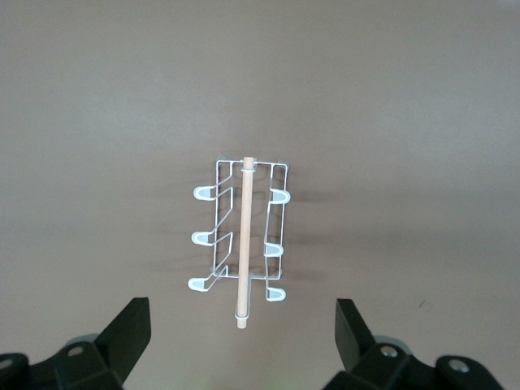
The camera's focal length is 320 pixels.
Distance from the claw tips to the wooden rod near 248,171 is estimated at 11 in.
